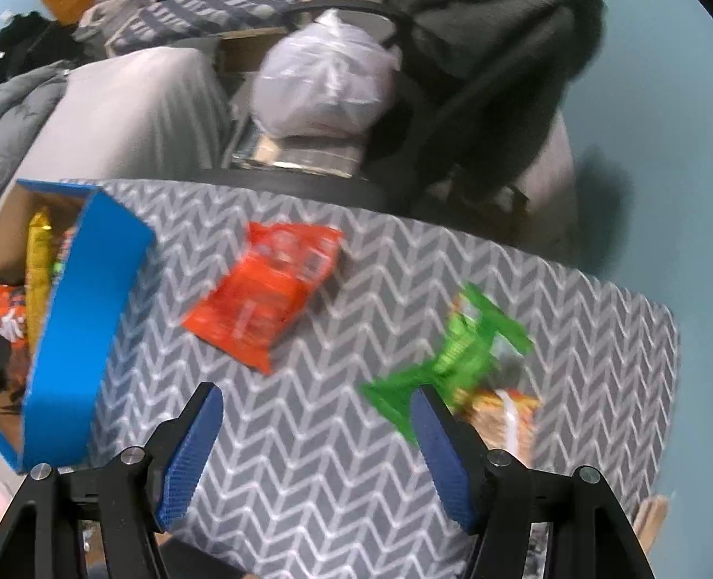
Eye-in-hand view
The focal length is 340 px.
Identify whichever of the spot at <367, 24> and the green packet at <456, 361> lies farther from the camera. Answer: the spot at <367, 24>
How far apart, point to point, are the red packet at <264, 292> and the green packet at <456, 361> in m? Answer: 0.163 m
At what distance from the camera does the red packet at <264, 292> appear in m? Answer: 0.277 m
If I drew a straight line from the spot at <556, 491> to the spot at <359, 476>, how long would it be in m? Answer: 0.234 m
distance from camera to the spot at <80, 476> in m? Answer: 0.055 m
